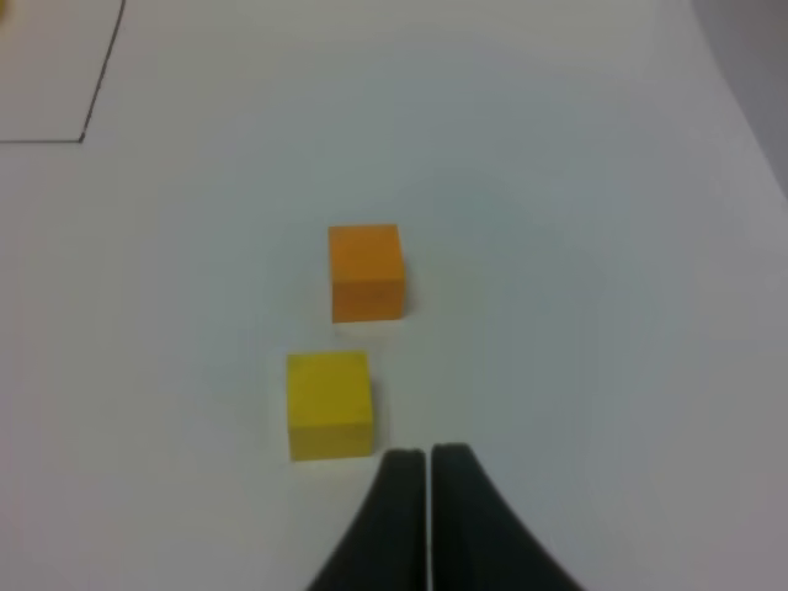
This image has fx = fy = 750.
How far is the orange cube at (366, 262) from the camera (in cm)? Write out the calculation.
Physical size ≈ 5.6 cm
Edges: (364, 224), (370, 321)
Size in pixels = √((370 - 364)² + (321 - 224)²) = 97 px
Distance = focal length × physical size / size in pixels = 750 × 5.6 / 97 = 43.3 cm
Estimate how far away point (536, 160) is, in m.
0.541
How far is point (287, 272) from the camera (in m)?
0.457
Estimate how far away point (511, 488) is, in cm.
38.1
